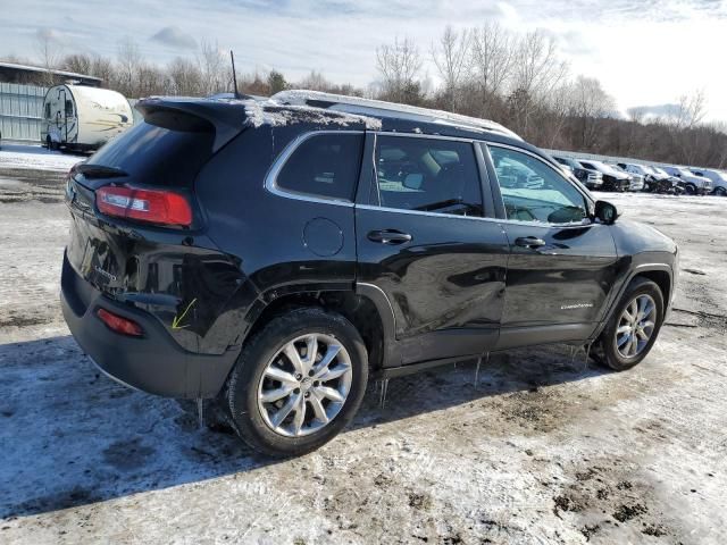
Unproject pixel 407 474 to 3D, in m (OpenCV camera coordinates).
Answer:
(0.24, 1.09, 3.05)

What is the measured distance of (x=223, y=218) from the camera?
270 cm

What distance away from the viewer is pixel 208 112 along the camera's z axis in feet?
9.32

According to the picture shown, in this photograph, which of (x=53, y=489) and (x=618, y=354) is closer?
(x=53, y=489)

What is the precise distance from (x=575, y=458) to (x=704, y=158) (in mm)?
87539

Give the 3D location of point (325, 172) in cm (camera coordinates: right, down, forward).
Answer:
(-20, -54, 305)

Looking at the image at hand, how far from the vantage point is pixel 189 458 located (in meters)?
3.02

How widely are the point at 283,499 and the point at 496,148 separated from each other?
2.54 meters

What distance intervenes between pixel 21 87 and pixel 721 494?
32837 mm

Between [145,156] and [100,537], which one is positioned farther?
[145,156]

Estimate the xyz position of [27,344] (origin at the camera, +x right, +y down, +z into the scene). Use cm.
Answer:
(-248, 53, 418)

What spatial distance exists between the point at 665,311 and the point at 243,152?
3.97m

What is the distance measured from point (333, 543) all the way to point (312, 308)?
114 centimetres

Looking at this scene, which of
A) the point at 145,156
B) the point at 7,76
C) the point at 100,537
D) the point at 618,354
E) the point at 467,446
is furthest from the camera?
the point at 7,76

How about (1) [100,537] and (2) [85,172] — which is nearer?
(1) [100,537]

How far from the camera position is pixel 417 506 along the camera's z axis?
2.79 m

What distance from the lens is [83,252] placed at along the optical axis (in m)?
3.02

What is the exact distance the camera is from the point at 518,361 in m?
4.81

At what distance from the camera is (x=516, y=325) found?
3.88 metres

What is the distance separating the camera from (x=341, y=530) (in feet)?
8.46

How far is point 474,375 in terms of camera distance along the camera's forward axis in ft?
14.6

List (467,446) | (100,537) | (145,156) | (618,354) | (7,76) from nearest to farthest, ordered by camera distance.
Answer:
(100,537) → (145,156) → (467,446) → (618,354) → (7,76)

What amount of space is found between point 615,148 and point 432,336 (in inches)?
3198
